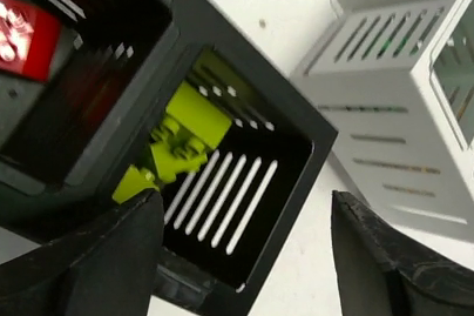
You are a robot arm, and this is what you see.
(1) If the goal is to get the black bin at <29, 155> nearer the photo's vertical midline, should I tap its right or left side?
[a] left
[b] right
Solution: a
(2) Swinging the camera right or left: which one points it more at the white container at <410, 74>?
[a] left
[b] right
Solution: b
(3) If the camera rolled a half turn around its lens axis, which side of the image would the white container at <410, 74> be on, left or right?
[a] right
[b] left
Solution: b
